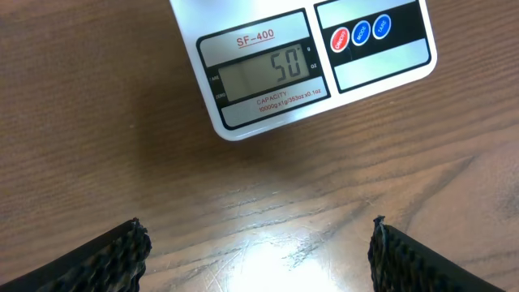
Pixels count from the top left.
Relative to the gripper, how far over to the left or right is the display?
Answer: 10 mm right
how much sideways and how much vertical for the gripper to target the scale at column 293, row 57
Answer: 19 mm right, 51 mm up
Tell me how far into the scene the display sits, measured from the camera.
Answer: Approx. 154 mm
